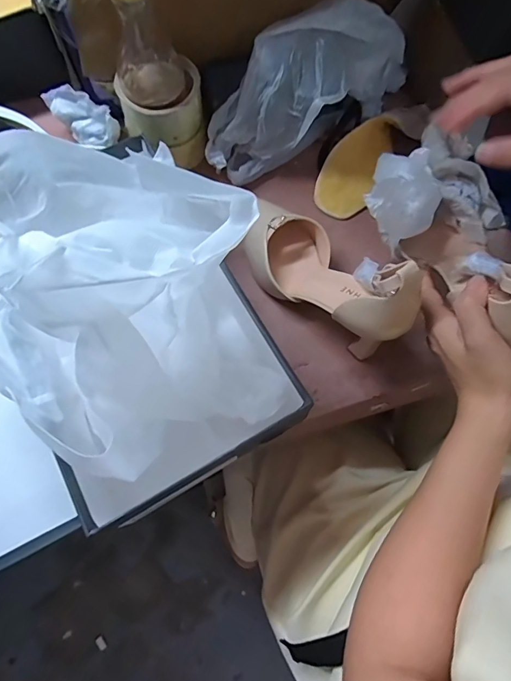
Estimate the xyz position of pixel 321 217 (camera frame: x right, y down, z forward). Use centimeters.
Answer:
(7.5, -14.0, 46.4)

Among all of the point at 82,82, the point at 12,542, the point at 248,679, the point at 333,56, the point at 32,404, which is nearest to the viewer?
the point at 32,404

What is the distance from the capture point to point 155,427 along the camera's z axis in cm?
31.9

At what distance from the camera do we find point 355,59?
0.412m

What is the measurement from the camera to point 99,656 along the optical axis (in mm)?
898

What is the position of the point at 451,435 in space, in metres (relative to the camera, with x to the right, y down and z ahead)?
(0.146, 0.071, 0.306)

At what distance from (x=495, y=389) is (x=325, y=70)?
0.329 meters

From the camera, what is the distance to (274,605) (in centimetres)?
42.7

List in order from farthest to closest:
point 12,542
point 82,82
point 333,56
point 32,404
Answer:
point 82,82, point 333,56, point 12,542, point 32,404

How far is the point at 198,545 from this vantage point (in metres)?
0.972

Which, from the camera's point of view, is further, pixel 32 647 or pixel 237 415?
pixel 32 647

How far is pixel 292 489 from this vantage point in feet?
1.531

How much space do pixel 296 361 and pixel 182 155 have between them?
26.2cm

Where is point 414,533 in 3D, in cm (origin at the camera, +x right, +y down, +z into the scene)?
(11.7, 14.1, 30.2)

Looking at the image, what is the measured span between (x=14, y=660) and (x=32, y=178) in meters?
1.059

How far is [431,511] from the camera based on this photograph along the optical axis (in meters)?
0.302

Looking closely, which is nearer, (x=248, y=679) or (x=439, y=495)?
(x=439, y=495)

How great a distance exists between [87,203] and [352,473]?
36.9 cm

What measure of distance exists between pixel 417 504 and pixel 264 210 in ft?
1.024

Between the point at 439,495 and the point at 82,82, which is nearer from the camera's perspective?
the point at 439,495

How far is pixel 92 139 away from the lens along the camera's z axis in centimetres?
45.1

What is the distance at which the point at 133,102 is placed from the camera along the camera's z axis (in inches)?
16.05

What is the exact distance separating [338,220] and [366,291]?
14.3 centimetres
